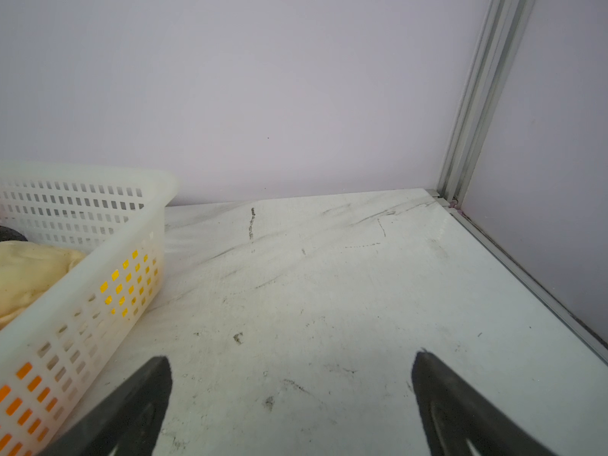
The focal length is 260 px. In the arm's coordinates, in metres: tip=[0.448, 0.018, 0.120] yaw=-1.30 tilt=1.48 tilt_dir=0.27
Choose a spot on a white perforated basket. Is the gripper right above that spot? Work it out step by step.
White perforated basket: at (2, 402)
Where the gripper would land: below the picture
Gap right in the picture ≈ -0.140 m
Gap up in the picture ≈ 0.010 m
Picture right, in the arm's axes = (cos(yaw), sin(yaw)) = (cos(-1.30), sin(-1.30)) = (0.267, -0.964)
Picture up, in the arm's axes = (-sin(yaw), cos(yaw)) = (0.964, 0.267)
Move = gap right × picture right + gap up × picture up = -0.140 × (0.267, -0.964) + 0.010 × (0.964, 0.267) = (-0.028, 0.138) m
Goal = tip + move = (0.448, 0.018) + (-0.028, 0.138) = (0.420, 0.156) m
Distance to move = √((-0.028)² + 0.138²) = 0.141 m
Lined up (within 0.02 m)? 0.141 ≥ 0.02, so no
